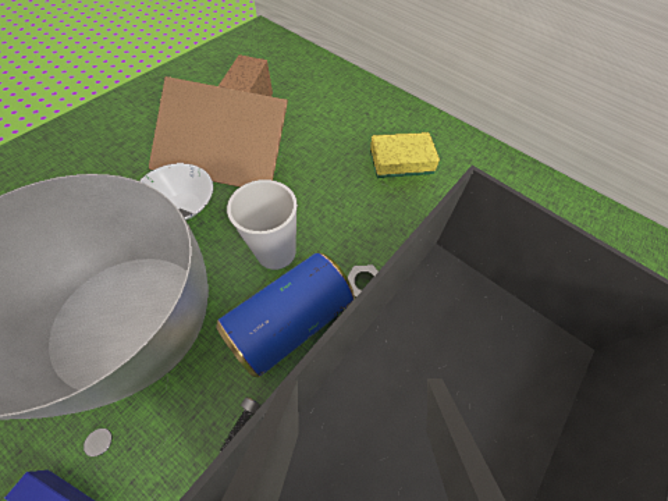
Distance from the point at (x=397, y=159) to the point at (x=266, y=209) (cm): 19
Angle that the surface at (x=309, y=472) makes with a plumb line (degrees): 90
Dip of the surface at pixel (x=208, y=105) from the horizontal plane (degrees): 31
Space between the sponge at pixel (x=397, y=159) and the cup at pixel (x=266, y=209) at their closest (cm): 15
